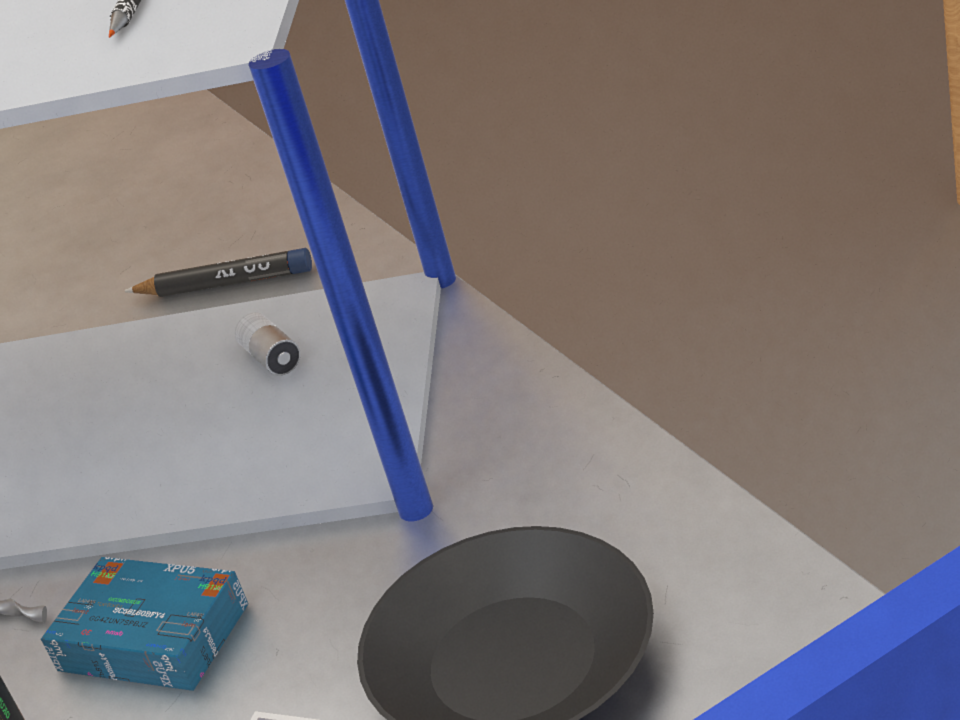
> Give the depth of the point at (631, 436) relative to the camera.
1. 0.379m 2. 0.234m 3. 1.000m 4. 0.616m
3
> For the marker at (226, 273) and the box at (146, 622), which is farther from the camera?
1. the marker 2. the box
1
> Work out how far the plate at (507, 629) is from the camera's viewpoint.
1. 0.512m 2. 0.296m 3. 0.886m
3
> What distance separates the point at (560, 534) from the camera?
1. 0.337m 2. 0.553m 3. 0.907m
3
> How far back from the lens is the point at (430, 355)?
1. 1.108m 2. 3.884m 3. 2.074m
1
